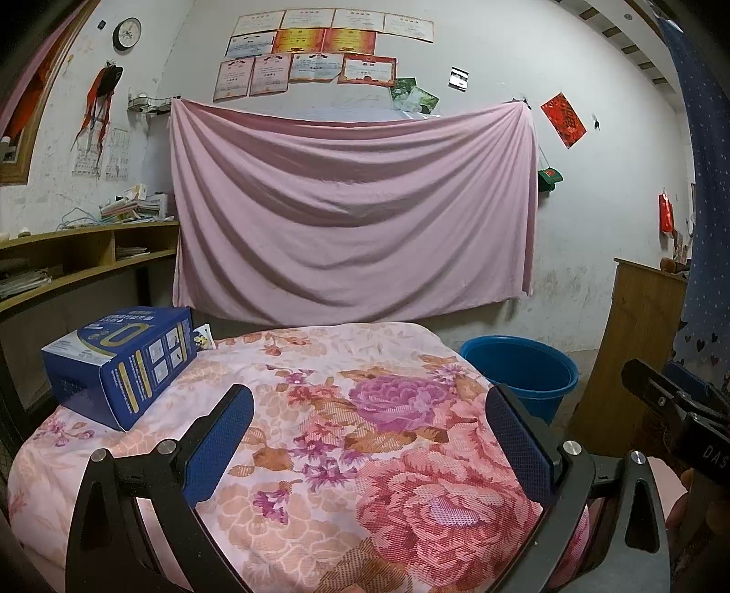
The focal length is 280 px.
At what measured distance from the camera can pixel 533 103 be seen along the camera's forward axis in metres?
1.108

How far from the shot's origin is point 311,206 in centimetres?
113.4

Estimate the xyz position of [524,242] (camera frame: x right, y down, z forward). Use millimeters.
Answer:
(808, -331, 1239)

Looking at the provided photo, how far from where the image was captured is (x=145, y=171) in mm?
997

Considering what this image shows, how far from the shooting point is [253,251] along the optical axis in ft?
3.632

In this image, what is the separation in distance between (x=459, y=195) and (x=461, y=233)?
185 mm

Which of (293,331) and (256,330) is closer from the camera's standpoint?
(293,331)

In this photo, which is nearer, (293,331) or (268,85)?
(293,331)

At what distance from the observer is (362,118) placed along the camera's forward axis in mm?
1096

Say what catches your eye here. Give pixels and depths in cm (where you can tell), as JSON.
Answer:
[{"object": "blue carton", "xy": [123, 361]}, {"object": "pink flowered cloth", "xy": [347, 411], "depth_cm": 26.0}, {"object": "small white packet", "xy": [203, 338], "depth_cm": 38.0}, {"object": "pink sheet", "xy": [351, 215], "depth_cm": 117.1}]

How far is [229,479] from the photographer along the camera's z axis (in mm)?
160

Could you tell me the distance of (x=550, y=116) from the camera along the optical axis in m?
1.134

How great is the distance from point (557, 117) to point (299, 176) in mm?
1612

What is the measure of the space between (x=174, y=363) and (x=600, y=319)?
235.5 cm

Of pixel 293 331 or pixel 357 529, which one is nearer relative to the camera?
pixel 357 529

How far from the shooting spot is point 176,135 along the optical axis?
0.895m

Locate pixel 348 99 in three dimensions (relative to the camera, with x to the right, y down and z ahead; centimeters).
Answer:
(-8.4, -98.9, 106.1)

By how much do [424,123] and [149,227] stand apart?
1.302 m
